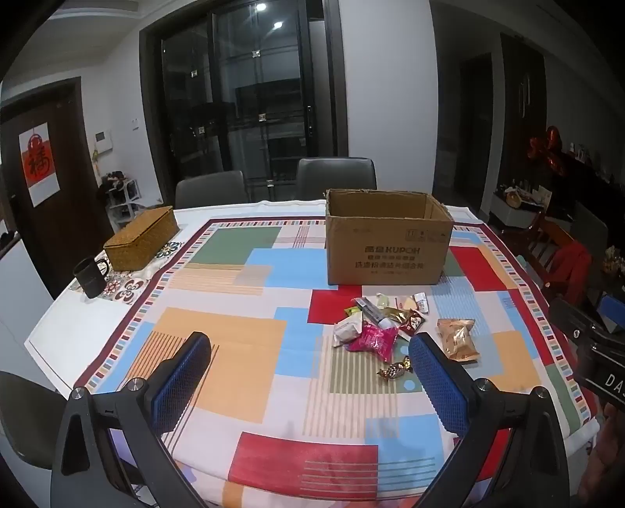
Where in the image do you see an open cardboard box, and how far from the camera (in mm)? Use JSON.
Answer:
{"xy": [388, 242], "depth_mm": 402}

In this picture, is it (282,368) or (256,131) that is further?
(256,131)

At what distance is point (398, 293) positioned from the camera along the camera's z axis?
0.444 meters

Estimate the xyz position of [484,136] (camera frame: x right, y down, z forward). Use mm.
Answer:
(2123, -1565, 2028)

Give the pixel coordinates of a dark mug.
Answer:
(90,277)

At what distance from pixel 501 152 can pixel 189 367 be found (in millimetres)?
2916

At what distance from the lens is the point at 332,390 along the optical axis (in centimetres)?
29.9

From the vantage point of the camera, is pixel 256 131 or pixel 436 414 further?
pixel 256 131

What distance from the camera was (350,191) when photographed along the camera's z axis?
501 mm

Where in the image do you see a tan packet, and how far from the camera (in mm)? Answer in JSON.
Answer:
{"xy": [457, 339], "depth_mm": 303}

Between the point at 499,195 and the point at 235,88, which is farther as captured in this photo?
the point at 499,195

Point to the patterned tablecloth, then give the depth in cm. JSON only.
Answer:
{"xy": [234, 351], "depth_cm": 36.0}

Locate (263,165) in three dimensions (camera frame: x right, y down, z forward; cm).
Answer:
(-34.5, -74.3, 165.9)

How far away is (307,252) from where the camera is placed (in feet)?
1.924

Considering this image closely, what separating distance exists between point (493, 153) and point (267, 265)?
111.71 inches

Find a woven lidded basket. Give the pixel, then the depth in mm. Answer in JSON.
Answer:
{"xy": [141, 238], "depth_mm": 569}

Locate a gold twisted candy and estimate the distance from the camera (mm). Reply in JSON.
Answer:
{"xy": [395, 369], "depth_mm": 298}

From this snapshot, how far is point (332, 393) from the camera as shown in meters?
0.296

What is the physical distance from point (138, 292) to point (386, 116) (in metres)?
1.529

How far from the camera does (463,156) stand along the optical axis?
2695mm

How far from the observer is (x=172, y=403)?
6.5 centimetres

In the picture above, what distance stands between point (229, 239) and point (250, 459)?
0.573 m

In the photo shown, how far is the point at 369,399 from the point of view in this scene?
0.283m
